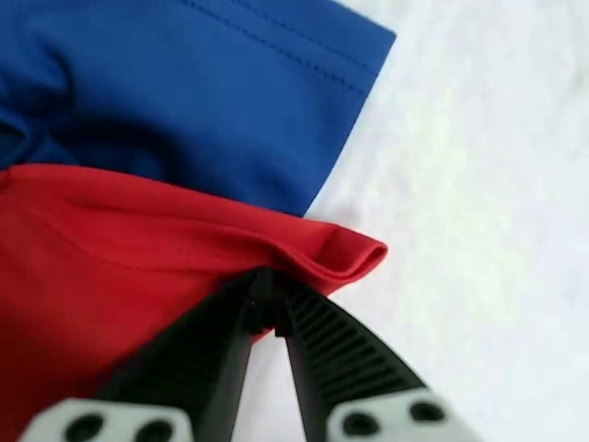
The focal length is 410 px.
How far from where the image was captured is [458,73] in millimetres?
145

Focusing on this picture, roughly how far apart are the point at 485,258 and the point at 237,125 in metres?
0.102

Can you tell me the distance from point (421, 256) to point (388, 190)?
27mm

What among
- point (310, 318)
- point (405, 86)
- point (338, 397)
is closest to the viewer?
point (338, 397)

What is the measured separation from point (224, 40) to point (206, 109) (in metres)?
0.019

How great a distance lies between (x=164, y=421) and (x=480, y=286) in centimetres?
12.3

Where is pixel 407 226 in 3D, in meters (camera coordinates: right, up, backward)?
(0.041, -0.002, -0.150)

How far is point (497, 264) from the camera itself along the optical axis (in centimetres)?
15.3

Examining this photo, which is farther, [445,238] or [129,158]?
[445,238]

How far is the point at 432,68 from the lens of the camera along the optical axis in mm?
144

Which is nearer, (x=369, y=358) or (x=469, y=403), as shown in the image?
(x=369, y=358)

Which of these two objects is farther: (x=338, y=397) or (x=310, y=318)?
(x=310, y=318)

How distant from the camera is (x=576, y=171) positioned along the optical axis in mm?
152

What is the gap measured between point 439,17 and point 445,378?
0.427ft

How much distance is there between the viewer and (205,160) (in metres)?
0.113

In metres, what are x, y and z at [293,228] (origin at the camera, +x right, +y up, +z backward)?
(0.000, -0.002, -0.123)

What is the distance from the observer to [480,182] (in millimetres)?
150

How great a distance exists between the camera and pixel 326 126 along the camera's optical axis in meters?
0.123

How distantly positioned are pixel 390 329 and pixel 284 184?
0.236 feet

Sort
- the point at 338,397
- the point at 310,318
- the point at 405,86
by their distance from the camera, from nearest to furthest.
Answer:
the point at 338,397, the point at 310,318, the point at 405,86

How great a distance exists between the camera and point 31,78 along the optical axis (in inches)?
4.03

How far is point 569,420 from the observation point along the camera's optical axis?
16.2 centimetres

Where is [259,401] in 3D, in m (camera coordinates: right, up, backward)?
(-0.012, -0.064, -0.148)
